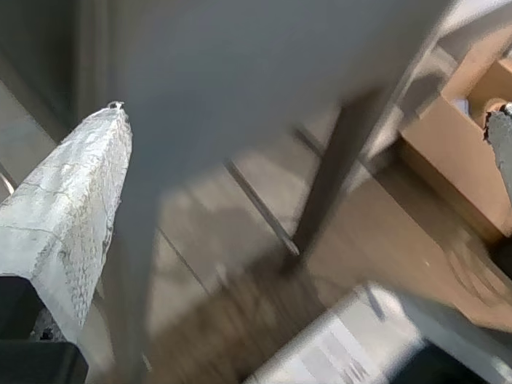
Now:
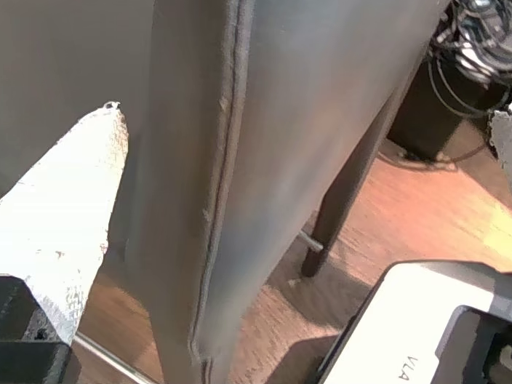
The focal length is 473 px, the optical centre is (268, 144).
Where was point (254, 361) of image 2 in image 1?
out of view
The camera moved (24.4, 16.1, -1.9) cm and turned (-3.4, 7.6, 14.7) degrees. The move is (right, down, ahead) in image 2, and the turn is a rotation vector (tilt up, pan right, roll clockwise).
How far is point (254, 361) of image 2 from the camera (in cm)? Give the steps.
In image 1: out of view, so can't triangulate
Estimated depth ≈ 74.3 cm
